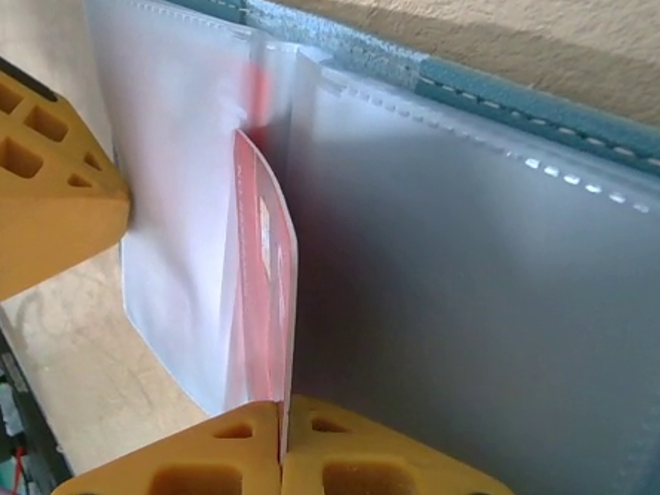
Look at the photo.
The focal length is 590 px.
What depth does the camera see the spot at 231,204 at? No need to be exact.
114 mm.
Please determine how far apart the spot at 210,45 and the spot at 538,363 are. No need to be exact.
76 mm.
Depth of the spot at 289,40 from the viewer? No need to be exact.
94 mm.
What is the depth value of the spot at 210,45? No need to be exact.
105 mm.
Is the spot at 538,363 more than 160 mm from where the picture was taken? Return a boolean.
False
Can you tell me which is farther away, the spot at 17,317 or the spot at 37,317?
The spot at 17,317.
